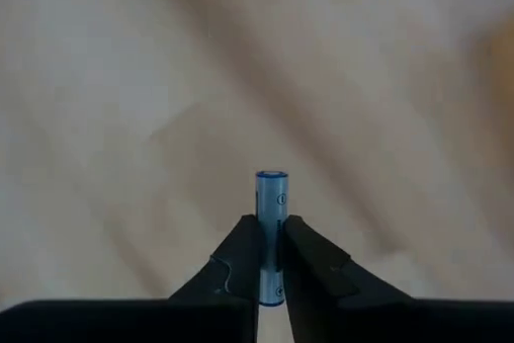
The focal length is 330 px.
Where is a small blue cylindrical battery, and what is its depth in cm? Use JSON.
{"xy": [270, 203], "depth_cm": 9.8}
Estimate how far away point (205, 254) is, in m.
0.200
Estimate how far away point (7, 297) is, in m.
0.199
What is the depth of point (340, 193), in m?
0.201
